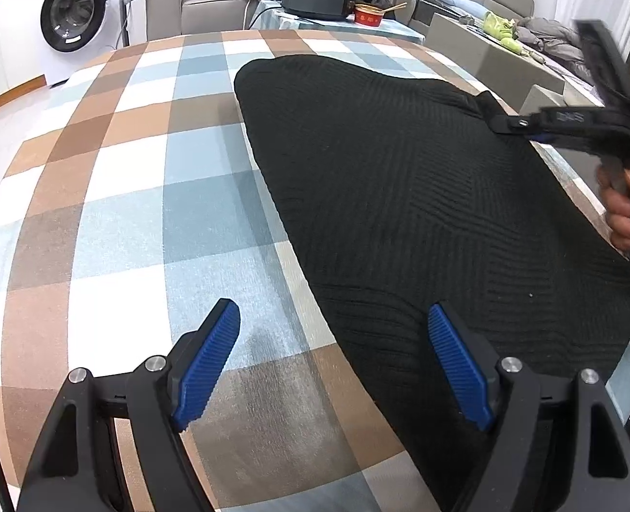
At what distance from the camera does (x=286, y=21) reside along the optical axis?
77.8 cm

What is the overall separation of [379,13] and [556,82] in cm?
69.4

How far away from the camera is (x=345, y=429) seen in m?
0.12

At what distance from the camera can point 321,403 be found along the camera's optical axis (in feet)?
0.40

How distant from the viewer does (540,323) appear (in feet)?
0.43

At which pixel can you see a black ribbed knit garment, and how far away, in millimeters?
(414, 191), 163 millimeters

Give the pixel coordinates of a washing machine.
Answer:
(76,17)

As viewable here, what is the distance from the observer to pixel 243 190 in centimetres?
18.7

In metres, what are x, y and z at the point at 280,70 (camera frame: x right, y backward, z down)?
(-0.031, -0.215, -0.155)

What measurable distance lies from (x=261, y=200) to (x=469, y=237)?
0.417ft

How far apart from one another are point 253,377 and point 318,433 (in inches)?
1.52

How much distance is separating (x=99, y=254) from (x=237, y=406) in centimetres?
11.8

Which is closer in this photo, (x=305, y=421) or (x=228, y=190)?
(x=305, y=421)

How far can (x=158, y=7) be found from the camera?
3.070 feet

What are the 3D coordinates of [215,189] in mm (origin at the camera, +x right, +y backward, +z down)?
(-65, -184, -42)

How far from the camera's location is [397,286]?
0.13 metres

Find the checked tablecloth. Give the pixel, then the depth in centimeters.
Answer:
[124, 210], 16.5 centimeters

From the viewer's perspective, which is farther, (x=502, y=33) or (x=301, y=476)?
(x=502, y=33)

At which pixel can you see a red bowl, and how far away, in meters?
[371,14], 0.817 meters

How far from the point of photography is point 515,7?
186.0 centimetres

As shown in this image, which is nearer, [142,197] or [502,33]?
[142,197]
